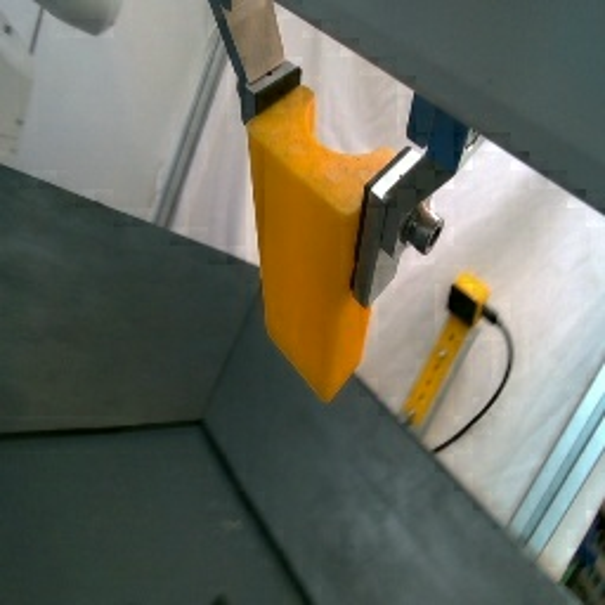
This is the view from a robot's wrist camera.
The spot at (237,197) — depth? 850 millimeters
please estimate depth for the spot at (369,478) 463 millimeters
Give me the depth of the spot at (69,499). 345 millimeters
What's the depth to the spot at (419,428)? 545 millimeters
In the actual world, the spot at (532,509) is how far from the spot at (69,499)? 517 millimeters
